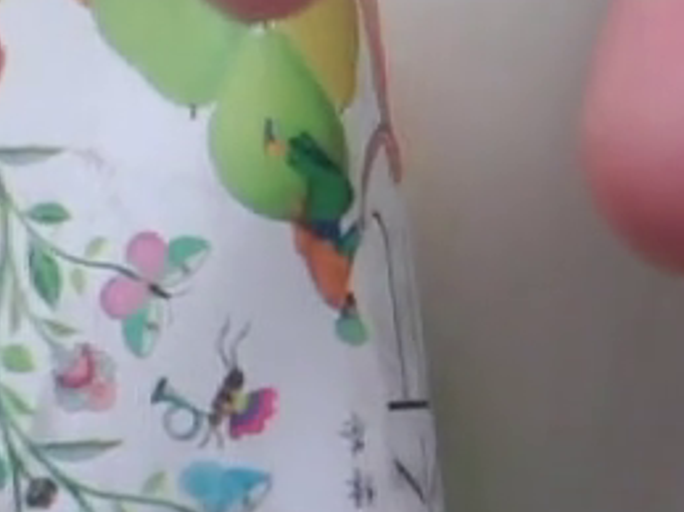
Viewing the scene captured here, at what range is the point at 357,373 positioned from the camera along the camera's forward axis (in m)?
0.149

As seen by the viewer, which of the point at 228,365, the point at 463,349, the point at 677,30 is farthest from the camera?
the point at 463,349

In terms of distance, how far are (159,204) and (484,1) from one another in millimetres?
78

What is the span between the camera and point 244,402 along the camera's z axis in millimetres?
144

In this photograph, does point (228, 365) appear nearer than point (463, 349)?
Yes

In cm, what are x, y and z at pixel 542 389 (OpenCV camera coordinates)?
(3.0, 2.0, 19.5)

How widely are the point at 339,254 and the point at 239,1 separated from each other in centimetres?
4.2

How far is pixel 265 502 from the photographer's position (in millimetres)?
142

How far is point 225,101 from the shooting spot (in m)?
0.149

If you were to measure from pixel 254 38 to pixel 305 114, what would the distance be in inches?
0.41

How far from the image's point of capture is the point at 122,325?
0.482 ft

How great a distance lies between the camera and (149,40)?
0.151 m

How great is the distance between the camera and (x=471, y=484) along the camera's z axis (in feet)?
0.643

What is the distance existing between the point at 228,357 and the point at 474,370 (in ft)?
0.206

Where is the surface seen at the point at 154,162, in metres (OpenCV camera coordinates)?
(-0.021, -0.011, 0.149)

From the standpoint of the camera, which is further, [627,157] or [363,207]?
[363,207]

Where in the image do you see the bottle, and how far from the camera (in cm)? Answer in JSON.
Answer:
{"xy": [199, 436], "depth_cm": 14.4}

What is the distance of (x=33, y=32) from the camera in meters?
0.153
